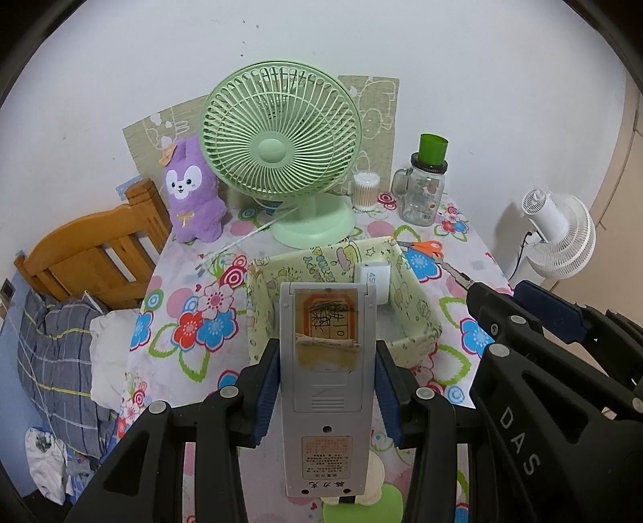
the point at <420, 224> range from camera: 0.475 metres
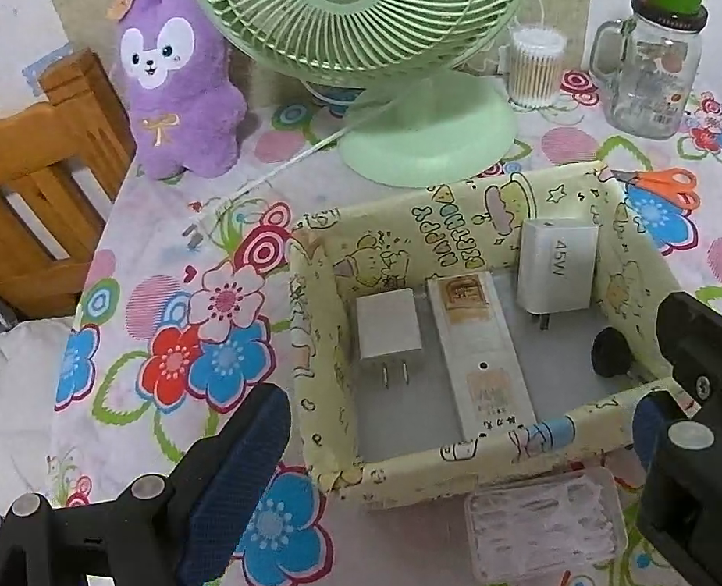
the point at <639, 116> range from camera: 0.375 metres
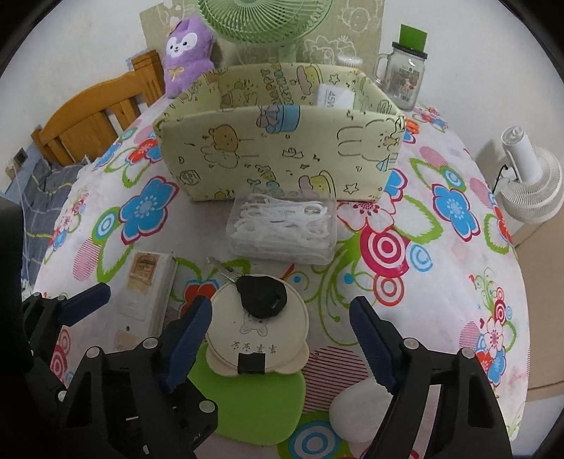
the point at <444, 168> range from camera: 0.237 metres
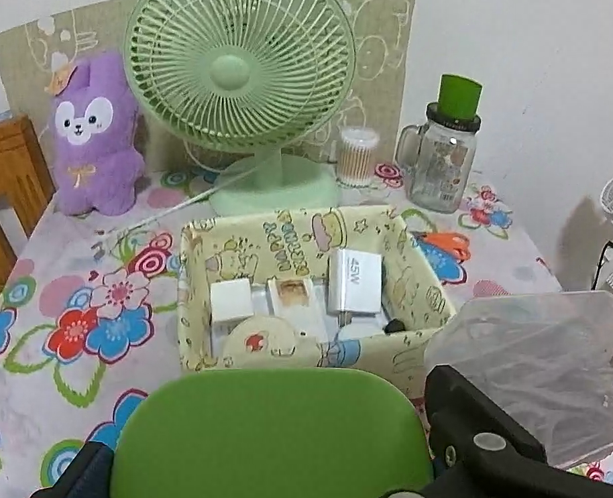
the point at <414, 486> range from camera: 0.093 metres
